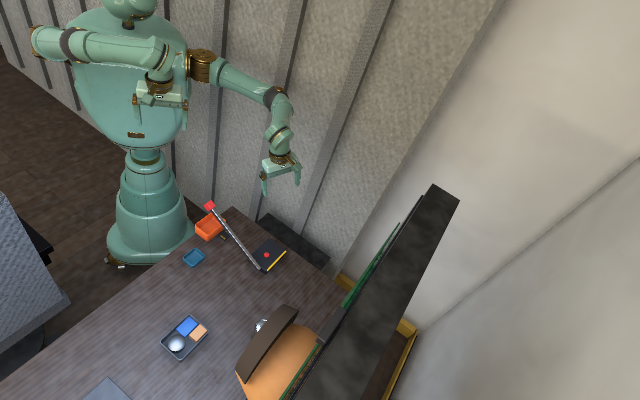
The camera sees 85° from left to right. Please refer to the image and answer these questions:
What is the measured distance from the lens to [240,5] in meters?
1.403

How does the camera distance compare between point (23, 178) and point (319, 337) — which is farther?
point (23, 178)

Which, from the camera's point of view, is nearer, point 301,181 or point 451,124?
point 451,124

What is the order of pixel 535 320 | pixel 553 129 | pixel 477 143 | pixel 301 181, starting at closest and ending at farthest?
1. pixel 535 320
2. pixel 553 129
3. pixel 477 143
4. pixel 301 181

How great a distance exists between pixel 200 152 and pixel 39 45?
105.3 centimetres

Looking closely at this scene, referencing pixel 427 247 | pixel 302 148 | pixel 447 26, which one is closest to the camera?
pixel 427 247

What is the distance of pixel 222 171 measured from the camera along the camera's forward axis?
2.080m

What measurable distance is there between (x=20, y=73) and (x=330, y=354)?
373.6 cm

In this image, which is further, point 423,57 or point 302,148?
point 302,148

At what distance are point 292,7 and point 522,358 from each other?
138.0 centimetres

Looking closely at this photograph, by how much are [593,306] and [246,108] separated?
1504 millimetres

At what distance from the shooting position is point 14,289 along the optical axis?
1123mm

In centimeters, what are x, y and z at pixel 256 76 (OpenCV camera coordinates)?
(-28.1, -54.7, 155.4)

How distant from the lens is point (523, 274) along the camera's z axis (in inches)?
56.08

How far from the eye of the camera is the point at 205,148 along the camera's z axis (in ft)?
6.724

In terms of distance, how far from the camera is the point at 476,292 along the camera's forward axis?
180.1cm

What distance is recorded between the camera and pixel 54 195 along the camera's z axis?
2.282m

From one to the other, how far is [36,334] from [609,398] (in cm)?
216.1

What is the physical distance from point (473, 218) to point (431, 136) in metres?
0.440

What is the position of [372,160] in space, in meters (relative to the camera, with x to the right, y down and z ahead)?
(0.218, -0.164, 1.457)

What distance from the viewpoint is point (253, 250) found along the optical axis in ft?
5.001

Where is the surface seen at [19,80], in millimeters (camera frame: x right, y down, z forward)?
(-2460, -978, 2873)

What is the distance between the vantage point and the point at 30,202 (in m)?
2.206
